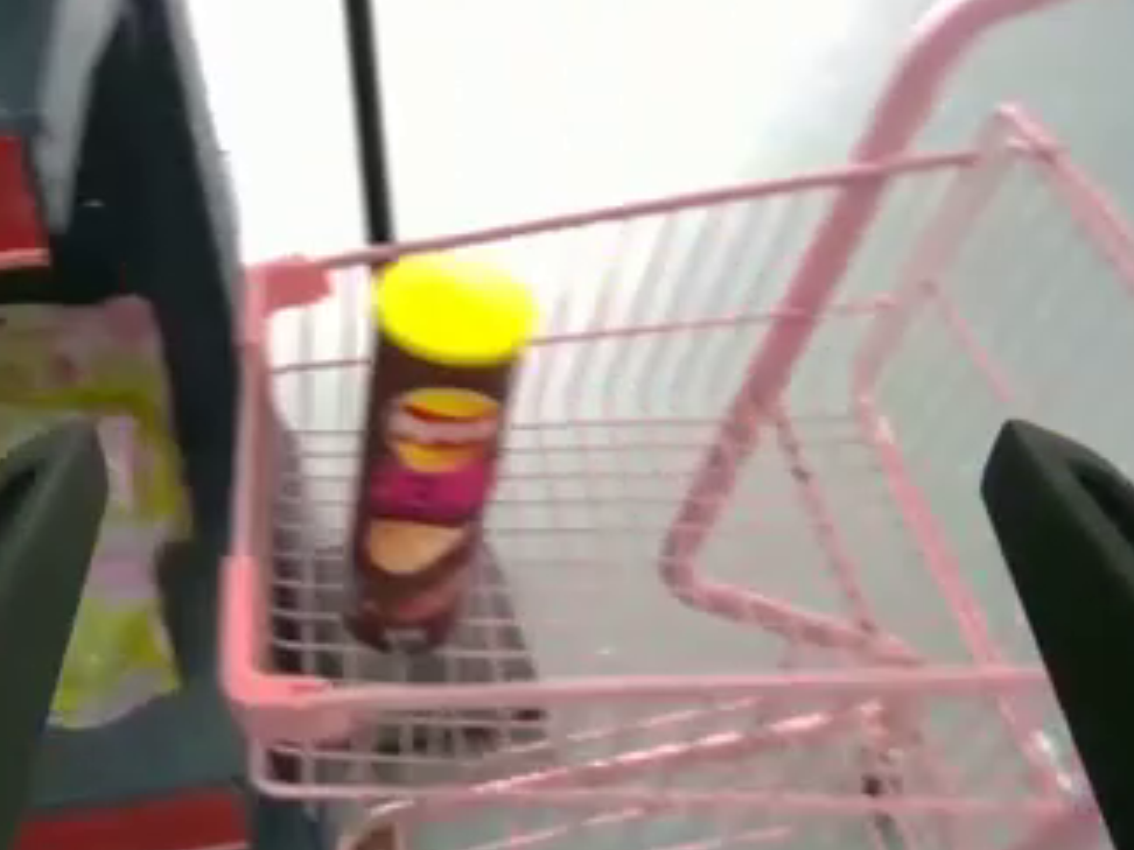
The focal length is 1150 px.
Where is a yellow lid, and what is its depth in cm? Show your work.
Pixel: (460, 313)
Opposite edges: (374, 299), (533, 326)
Apparent span = sqrt((533 - 374)^2 + (326 - 299)^2) = 161 px
True span ≈ 6.6 cm
Distance from the camera = focal length * true span / apparent span = 1150 * 6.6 / 161 = 47.1 cm
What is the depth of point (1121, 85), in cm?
227.5
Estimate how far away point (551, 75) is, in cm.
224.1
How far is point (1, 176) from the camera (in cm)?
36.3
